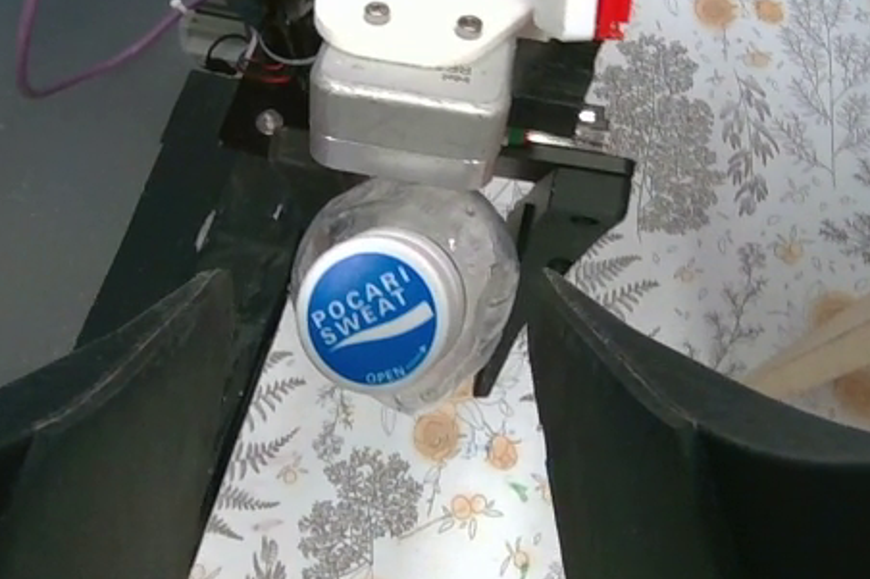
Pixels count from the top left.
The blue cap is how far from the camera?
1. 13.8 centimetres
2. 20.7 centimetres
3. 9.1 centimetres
1.
